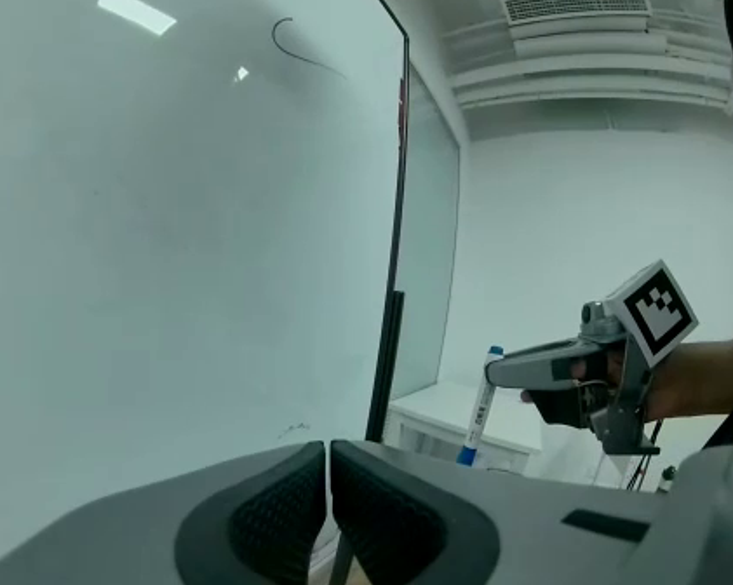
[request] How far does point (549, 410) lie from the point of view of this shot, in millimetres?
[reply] I'd say 236 millimetres.
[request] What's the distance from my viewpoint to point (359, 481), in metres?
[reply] It's roughly 0.077 metres from the lens.
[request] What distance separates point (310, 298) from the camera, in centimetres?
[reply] 27.1 centimetres from the camera.
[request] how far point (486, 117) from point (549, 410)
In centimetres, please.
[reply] Estimated: 234.4 centimetres.
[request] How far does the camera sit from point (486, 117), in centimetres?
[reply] Estimated at 186.5 centimetres.
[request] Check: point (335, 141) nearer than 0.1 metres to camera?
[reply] No
